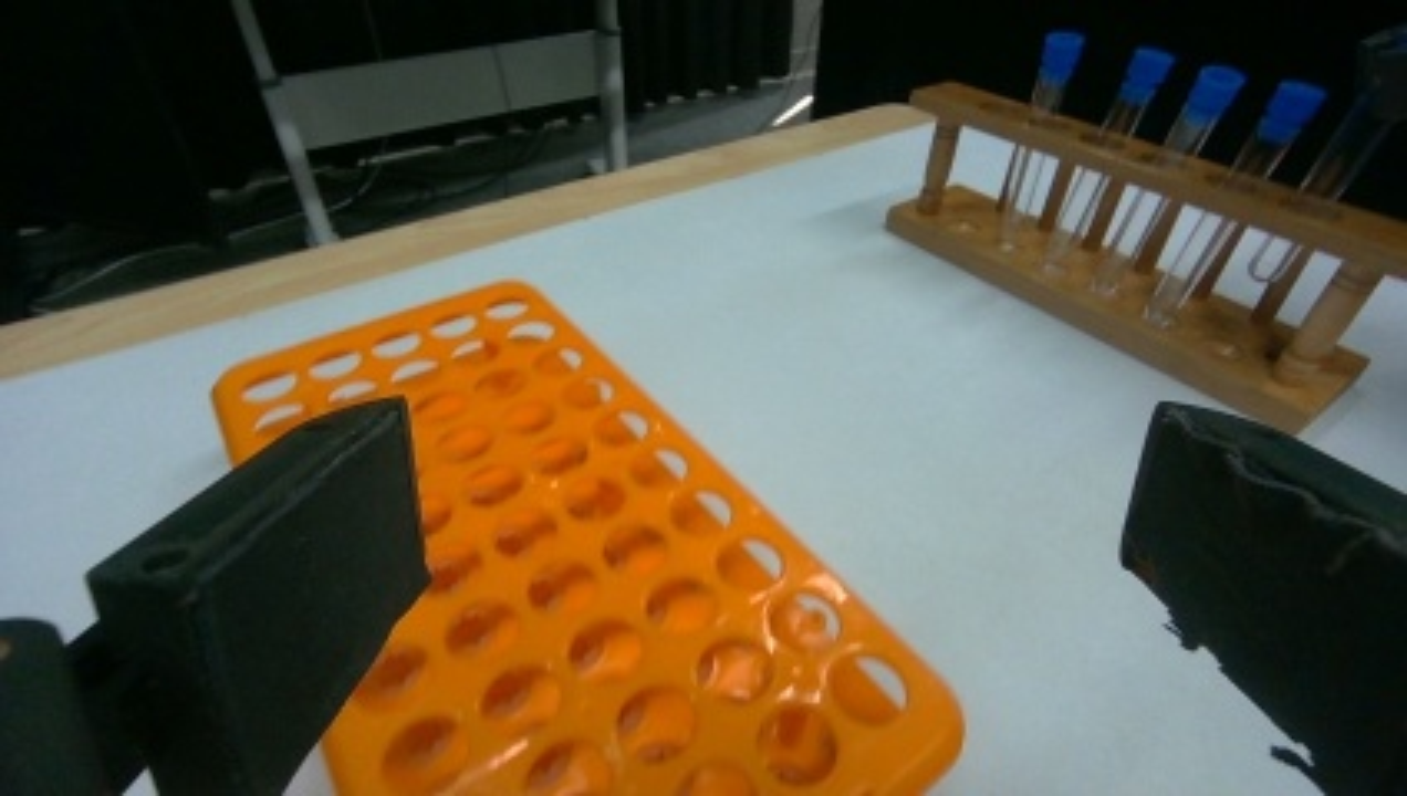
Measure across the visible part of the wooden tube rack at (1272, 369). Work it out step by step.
Real size ≈ 21.3 cm
Edge pixels: (925, 187), (1346, 328)
Apparent size = √((1346 − 925)² + (328 − 187)²) = 444 px
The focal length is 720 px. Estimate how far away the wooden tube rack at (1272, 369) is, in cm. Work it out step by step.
Depth = focal length × real size / apparent size = 720 × 21.3 / 444 = 34.5 cm
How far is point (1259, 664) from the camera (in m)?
0.069
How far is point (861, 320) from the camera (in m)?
0.376
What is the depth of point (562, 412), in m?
0.244
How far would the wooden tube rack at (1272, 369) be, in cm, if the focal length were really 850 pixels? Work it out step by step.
Depth = focal length × real size / apparent size = 850 × 21.3 / 444 = 40.8 cm
